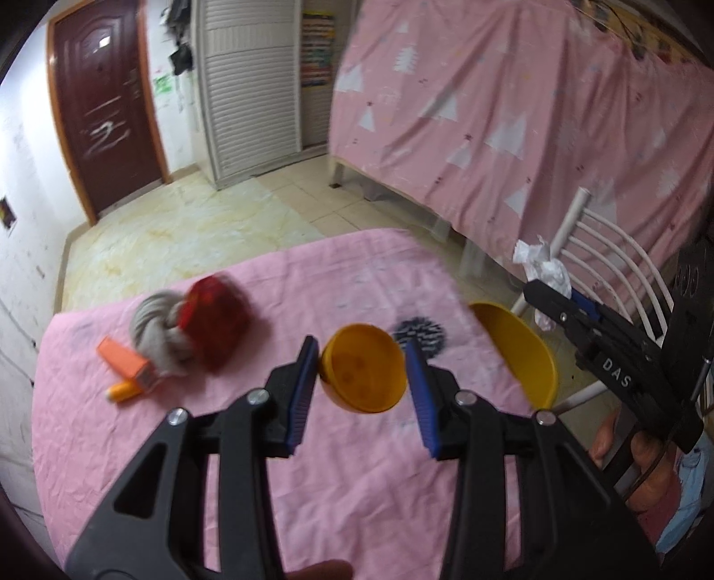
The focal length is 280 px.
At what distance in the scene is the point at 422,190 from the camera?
1.350 m

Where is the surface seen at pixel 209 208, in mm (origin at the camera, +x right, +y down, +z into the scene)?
(-1054, -513, 1666)

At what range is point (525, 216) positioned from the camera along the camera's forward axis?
1.006 m

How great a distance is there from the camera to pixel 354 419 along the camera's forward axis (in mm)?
204

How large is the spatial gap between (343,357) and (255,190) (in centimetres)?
201.1

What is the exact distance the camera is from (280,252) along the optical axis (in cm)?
32.1

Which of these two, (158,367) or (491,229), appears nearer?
(158,367)

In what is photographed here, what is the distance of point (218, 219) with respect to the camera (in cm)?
158.9

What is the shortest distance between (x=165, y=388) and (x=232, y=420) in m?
0.205

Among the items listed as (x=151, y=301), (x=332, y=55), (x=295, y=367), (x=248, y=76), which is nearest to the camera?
(x=295, y=367)

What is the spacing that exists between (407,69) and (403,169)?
22.46 inches

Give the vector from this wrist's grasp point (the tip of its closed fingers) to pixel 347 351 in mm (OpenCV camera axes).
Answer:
(-6, -4, -11)

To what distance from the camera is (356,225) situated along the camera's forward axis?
1.617 m

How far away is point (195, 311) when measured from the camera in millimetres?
198

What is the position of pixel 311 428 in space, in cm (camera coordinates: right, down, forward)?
(-4.0, 11.8, 19.6)

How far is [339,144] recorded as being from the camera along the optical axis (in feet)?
5.273

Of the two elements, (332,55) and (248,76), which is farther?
(332,55)

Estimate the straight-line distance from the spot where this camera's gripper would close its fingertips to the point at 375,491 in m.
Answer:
0.124

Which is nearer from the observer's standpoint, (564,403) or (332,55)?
(564,403)

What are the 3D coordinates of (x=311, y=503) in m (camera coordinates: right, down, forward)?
(-0.036, 0.164, 0.152)

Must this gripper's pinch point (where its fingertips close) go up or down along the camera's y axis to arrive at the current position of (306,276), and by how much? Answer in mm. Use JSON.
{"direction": "up", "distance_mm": 41}

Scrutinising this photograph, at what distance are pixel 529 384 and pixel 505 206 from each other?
90.4 cm

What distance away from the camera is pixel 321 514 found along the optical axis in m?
0.146

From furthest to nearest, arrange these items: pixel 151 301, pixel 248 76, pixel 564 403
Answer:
pixel 248 76, pixel 564 403, pixel 151 301

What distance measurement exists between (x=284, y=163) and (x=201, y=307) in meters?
2.204

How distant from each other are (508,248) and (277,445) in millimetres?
1268

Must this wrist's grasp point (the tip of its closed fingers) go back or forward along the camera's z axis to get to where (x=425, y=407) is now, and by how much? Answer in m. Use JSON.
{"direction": "back", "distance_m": 0.050}
